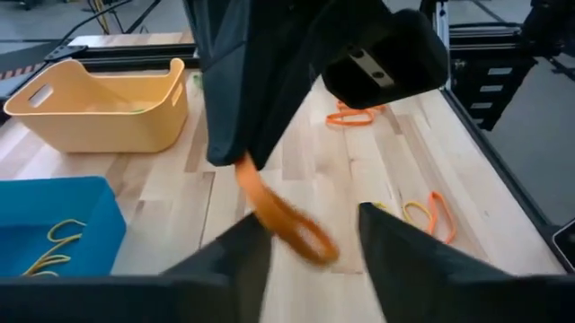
How far should the hand move laterally to line up with the blue basket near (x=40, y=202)?
Options: 276 millimeters left | 276 millimeters right
276 millimeters left
Advance the TCP 300 millimeters along its approach direction: would it remain short of the blue basket?
Options: No | Yes
No
